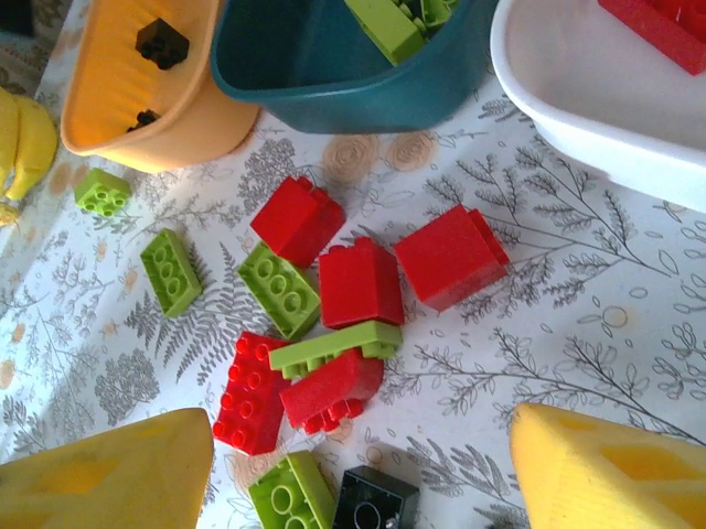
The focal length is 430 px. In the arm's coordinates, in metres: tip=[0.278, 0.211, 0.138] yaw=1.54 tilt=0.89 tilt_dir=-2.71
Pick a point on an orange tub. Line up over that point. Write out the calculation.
Orange tub: at (116, 85)
Going straight down, the gripper lands at: (490, 418)
Offset right in the picture ≈ -0.277 m
Offset up in the picture ≈ 0.276 m
Picture right, in the arm's axes = (cos(yaw), sin(yaw)) = (cos(1.54), sin(1.54)) = (0.031, 1.000)
Picture up, in the arm's axes = (-sin(yaw), cos(yaw)) = (-1.000, 0.031)
Move = offset right * picture right + offset up * picture up = -0.277 * (0.031, 1.000) + 0.276 * (-1.000, 0.031) = (-0.285, -0.268) m
Goal = tip + move = (0.278, 0.211) + (-0.285, -0.268) = (-0.007, -0.057) m
Distance to move = sqrt((-0.285)^2 + (-0.268)^2) = 0.391 m
Already lined up (within 0.02 m)? 0.391 >= 0.02, so no
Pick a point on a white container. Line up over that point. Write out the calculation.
White container: at (601, 94)
Going straight down, the gripper lands at: (490, 418)
Offset right in the picture ≈ 0.072 m
Offset up in the picture ≈ 0.146 m
Picture right, in the arm's axes = (cos(yaw), sin(yaw)) = (cos(1.54), sin(1.54)) = (0.031, 1.000)
Picture up, in the arm's axes = (-sin(yaw), cos(yaw)) = (-1.000, 0.031)
Move = offset right * picture right + offset up * picture up = 0.072 * (0.031, 1.000) + 0.146 * (-1.000, 0.031) = (-0.144, 0.077) m
Goal = tip + move = (0.278, 0.211) + (-0.144, 0.077) = (0.134, 0.288) m
Distance to move = sqrt((-0.144)^2 + 0.077^2) = 0.163 m
Already lined up (within 0.02 m)? 0.163 >= 0.02, so no
